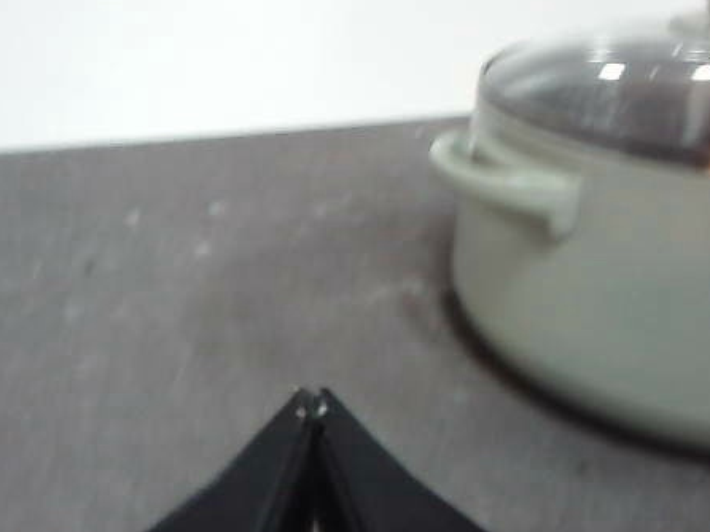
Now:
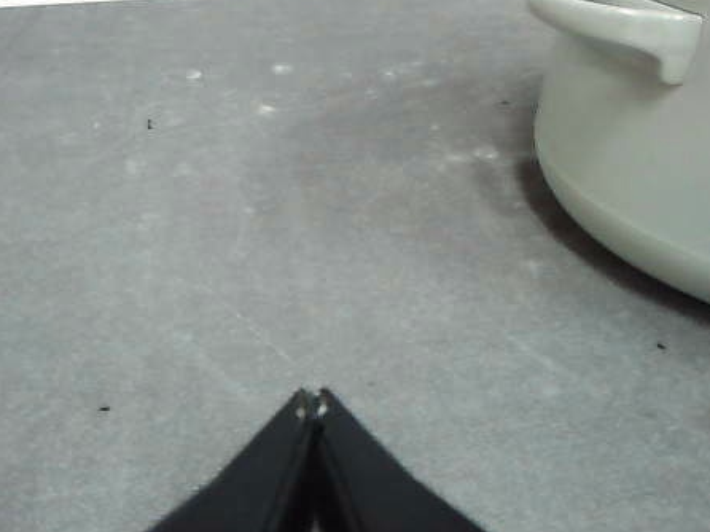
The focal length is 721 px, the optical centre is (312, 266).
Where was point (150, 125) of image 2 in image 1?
[88, 270]
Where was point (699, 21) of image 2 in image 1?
[580, 184]
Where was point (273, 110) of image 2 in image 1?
[209, 251]
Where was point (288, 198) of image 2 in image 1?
[226, 338]
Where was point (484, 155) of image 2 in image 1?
[411, 287]
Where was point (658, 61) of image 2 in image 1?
[547, 221]
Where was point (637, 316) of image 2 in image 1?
[558, 442]
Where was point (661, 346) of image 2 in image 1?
[582, 471]
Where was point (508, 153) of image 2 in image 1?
[433, 284]
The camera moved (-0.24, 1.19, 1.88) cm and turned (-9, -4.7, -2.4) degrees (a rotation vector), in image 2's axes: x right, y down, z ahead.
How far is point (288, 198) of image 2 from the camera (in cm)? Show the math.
In image 1: (226, 338)
Lens distortion: small
With the camera's turn undone = (226, 338) rotated by (9, 4.7, 2.4) degrees = (285, 222)
Shift in y = 222 - 198 = 24 px
Pixels from centre = 222 - 266 = -44 px
Depth = (focal length * move down - pixels from centre * move ahead) / shift = (721 * 1.19 - (-44) * 1.88) / 24 = (857.99 - (-82.72)) / 24 = 940.71 / 24 = 39.2 cm
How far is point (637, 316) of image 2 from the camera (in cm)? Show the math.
In image 1: (558, 442)
Lens distortion: small
With the camera's turn undone = (558, 442) rotated by (9, 4.7, 2.4) degrees = (613, 340)
Shift in x = 613 - 637 = -24 px
Pixels from centre = 613 - 312 = 301 px
Depth = (focal length * move right - pixels from centre * move ahead) / shift = (721 * (-0.24) - 301 * 1.88) / (-24) = (-173.04 - 565.88) / (-24) = -738.92 / (-24) = 30.8 cm
